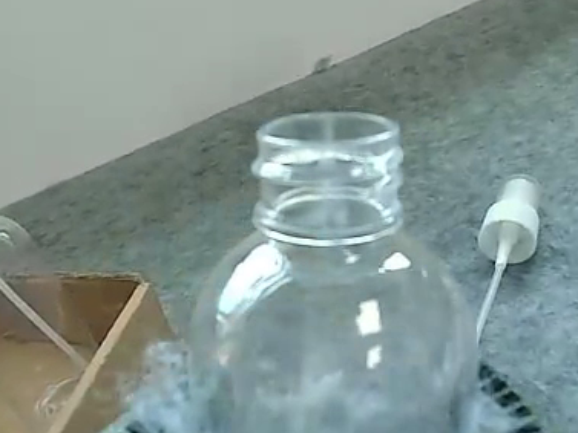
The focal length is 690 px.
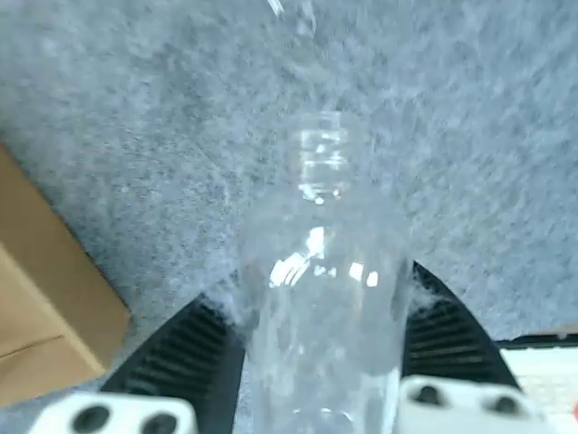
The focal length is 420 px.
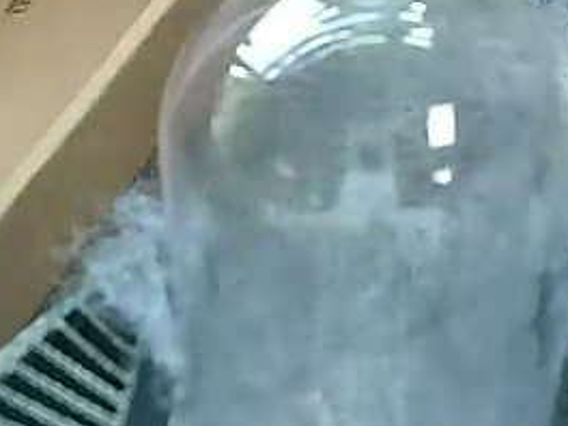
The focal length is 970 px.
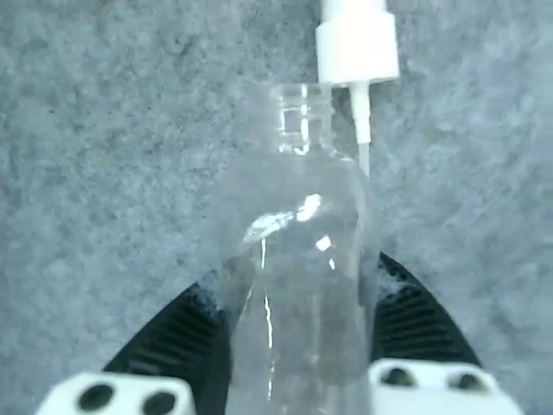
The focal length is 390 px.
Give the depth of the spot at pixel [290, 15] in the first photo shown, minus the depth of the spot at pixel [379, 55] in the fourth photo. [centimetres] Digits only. 37
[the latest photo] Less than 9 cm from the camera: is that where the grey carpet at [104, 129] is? No
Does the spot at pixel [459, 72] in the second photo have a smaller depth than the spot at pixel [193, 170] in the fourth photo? No
